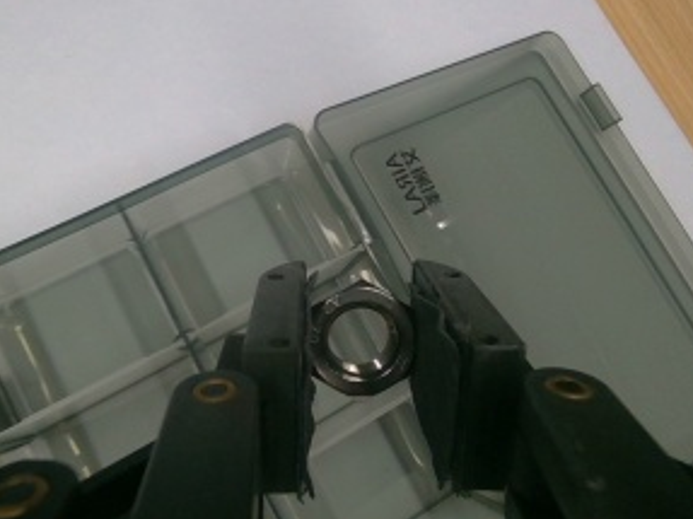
the spot at (112, 25) depth from viewpoint:
21.4 centimeters.
the spot at (3, 201) z distance from camera:
19.0 centimeters.
Euclidean distance the spot at (3, 201) to the spot at (112, 25):
8.6 centimeters.
3D dist the spot at (346, 406) to the spot at (233, 10):
17.4 centimeters.
lens-to-spot at (102, 177) distance:
20.0 centimeters.
measured depth of the spot at (235, 63):
22.2 centimeters.
the spot at (68, 158) camera depth:
19.9 centimeters.
